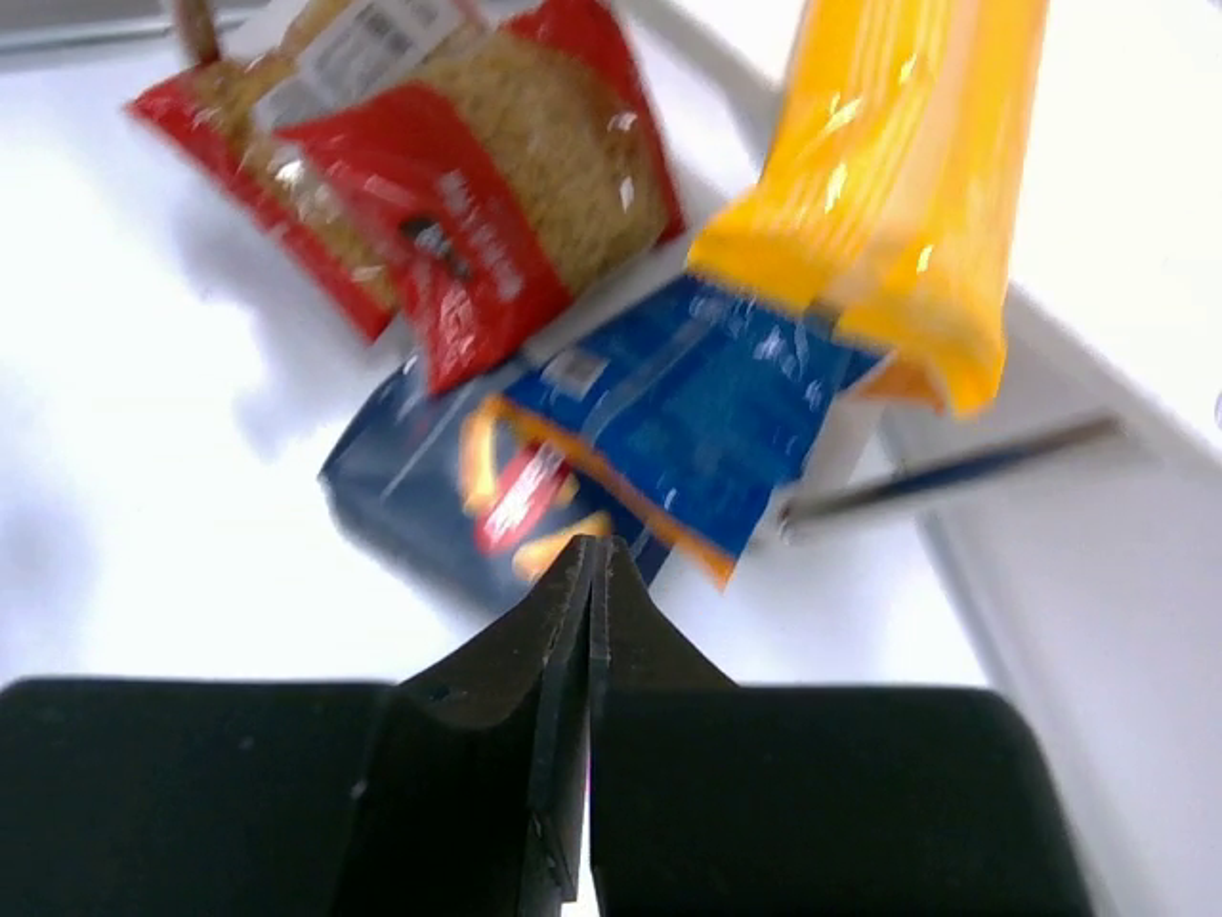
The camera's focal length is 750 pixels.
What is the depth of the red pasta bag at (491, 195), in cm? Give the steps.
Actual span ≈ 18.0 cm
Endpoints: (383, 250), (651, 116)
Apparent span = √((651 - 383)² + (250 - 116)²) = 300 px
Depth = focal length × actual span / apparent span = 750 × 18.0 / 300 = 45.0 cm
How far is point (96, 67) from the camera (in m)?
0.500
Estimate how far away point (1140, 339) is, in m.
0.245
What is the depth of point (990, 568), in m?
0.628
